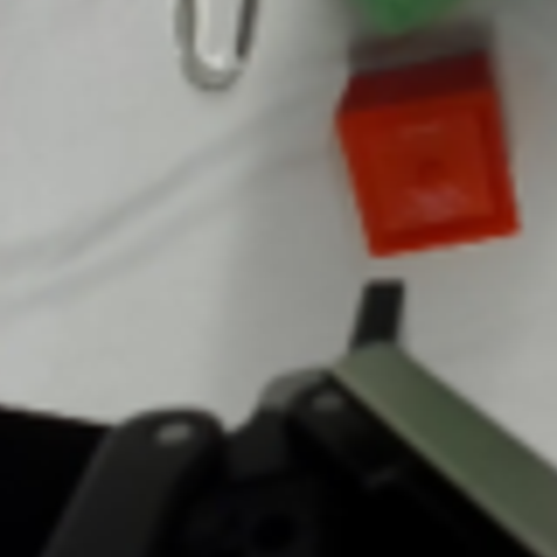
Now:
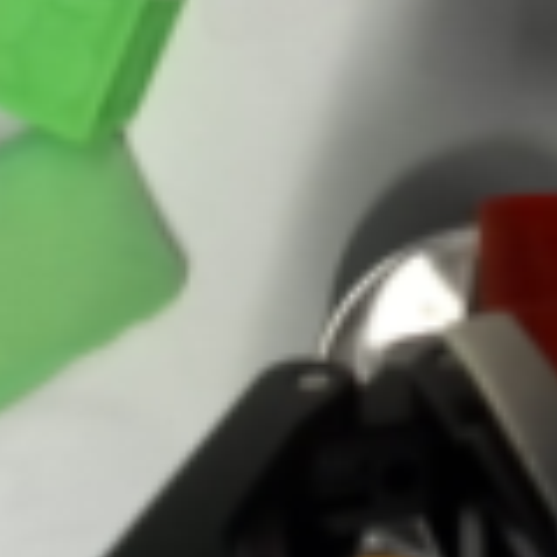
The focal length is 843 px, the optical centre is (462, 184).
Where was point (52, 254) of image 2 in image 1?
out of view
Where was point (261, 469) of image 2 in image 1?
on the gripper
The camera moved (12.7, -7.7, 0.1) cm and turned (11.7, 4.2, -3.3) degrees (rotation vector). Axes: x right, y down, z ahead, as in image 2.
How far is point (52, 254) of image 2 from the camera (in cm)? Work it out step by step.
Match in image 1: out of view, so can't triangulate
Estimated depth: about 28.6 cm
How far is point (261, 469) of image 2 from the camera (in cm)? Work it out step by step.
Match in image 1: it moves with the camera, so can't triangulate
Estimated depth: about 9.2 cm
